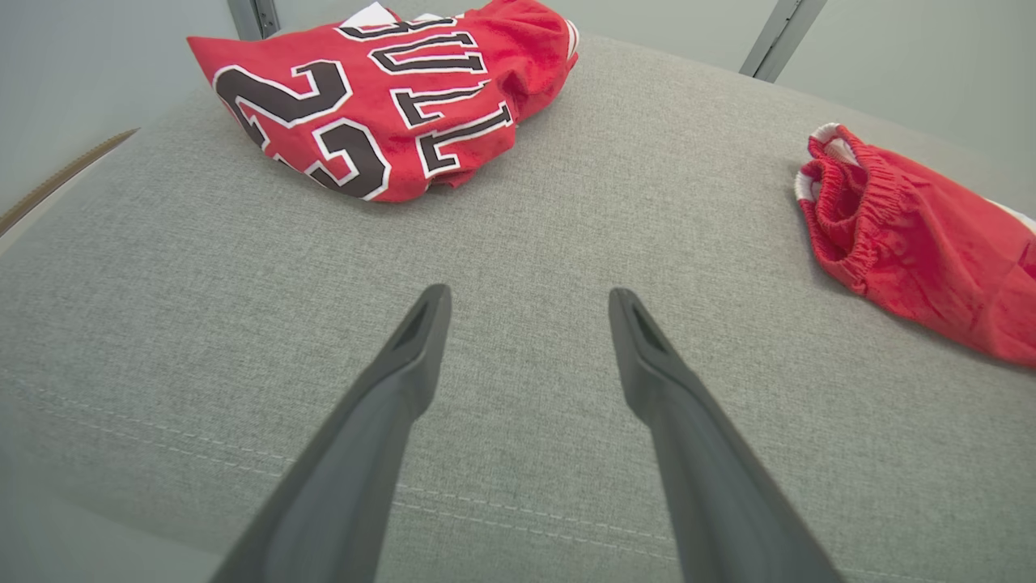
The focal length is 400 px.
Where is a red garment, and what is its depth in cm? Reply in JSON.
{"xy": [383, 106], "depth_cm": 20.1}
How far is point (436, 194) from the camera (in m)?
0.228
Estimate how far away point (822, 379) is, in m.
0.201
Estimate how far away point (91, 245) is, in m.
0.189
